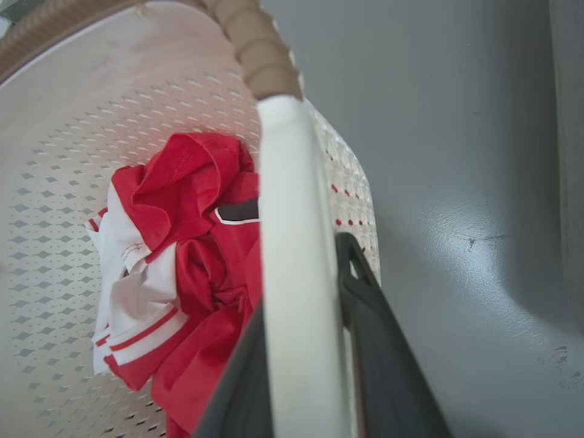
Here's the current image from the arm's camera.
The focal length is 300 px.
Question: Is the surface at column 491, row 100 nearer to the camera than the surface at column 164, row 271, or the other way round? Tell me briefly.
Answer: Pretty sure it's the surface at column 164, row 271.

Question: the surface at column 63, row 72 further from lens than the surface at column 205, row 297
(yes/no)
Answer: no

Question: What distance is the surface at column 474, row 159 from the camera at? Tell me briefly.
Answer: The surface at column 474, row 159 sits about 0.285 meters away.

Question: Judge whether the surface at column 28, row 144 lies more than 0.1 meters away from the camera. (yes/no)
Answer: yes

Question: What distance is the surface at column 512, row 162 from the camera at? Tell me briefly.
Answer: Roughly 0.270 meters.

